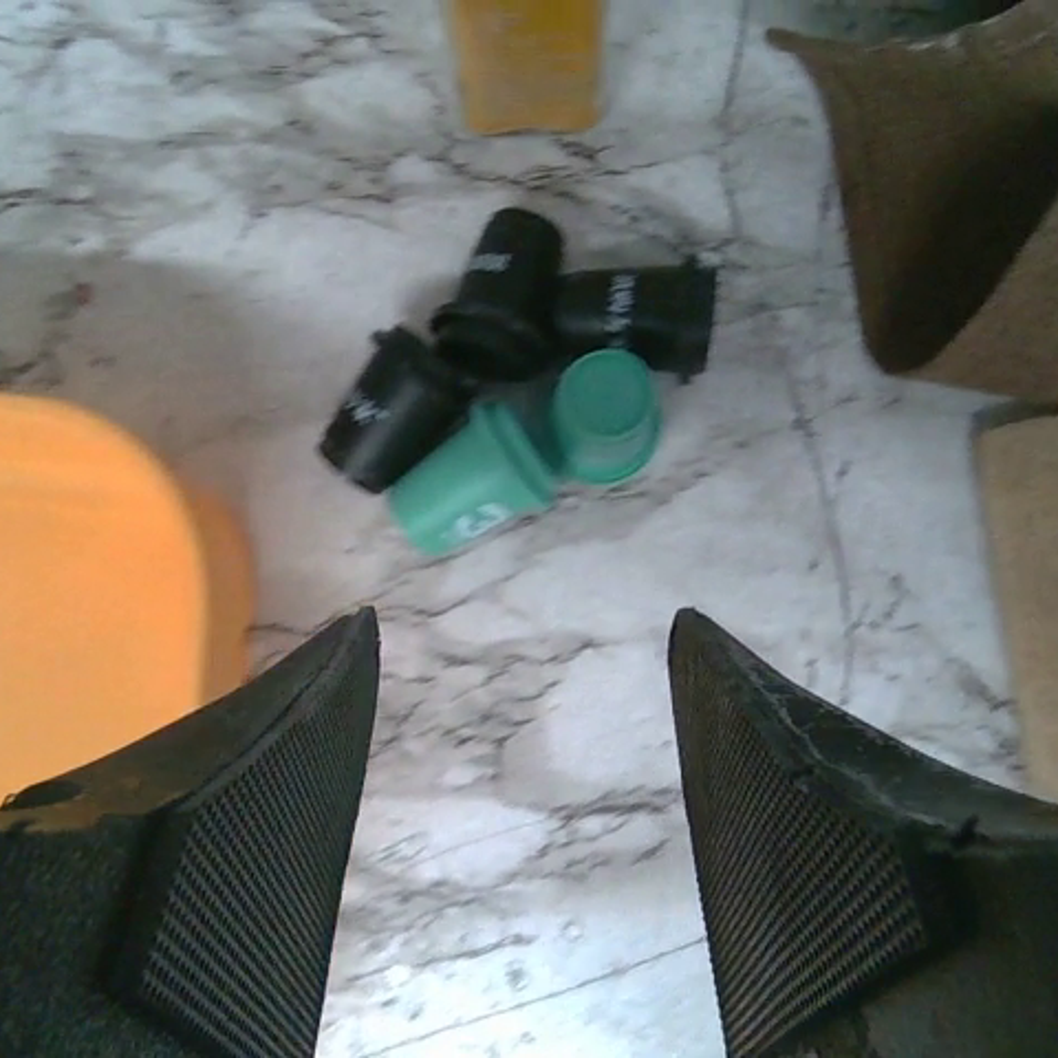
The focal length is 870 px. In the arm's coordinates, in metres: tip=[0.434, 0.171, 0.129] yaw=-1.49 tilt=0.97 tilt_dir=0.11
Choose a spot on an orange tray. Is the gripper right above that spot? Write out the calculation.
Orange tray: at (38, 600)
Spot straight below the gripper: (533, 629)
Gap right in the picture ≈ -0.152 m
Gap up in the picture ≈ 0.008 m
Picture right, in the arm's axes = (cos(yaw), sin(yaw)) = (cos(-1.49), sin(-1.49)) = (0.081, -0.997)
Picture up, in the arm's axes = (-sin(yaw), cos(yaw)) = (0.997, 0.081)
Move = gap right · picture right + gap up · picture up = -0.152 · (0.081, -0.997) + 0.008 · (0.997, 0.081) = (-0.004, 0.152) m
Target = tip + move = (0.434, 0.171) + (-0.004, 0.152) = (0.430, 0.323) m
Length of the move = √((-0.004)² + 0.152²) = 0.152 m
Lined up (within 0.02 m)? 0.152 ≥ 0.02, so no
